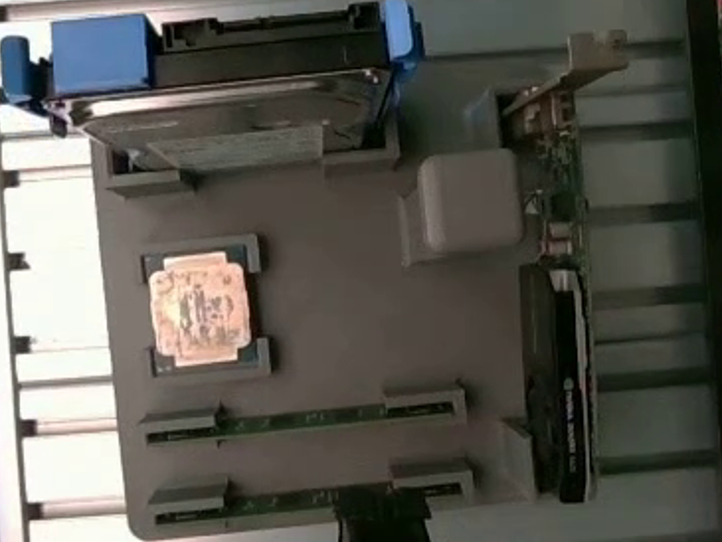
<question>Okay, point column 256, row 327 versus point column 382, row 535: which one's closer to the camera?
(A) point column 256, row 327 (B) point column 382, row 535</question>
<answer>(B) point column 382, row 535</answer>
<question>Please tell me the depth of the tray located at column 319, row 297 as seen from the camera.
(A) 362 mm (B) 185 mm</question>
<answer>(A) 362 mm</answer>
<question>What is the distance between the camera and the ram located at column 305, row 487?
(A) 363 mm (B) 587 mm</question>
<answer>(A) 363 mm</answer>
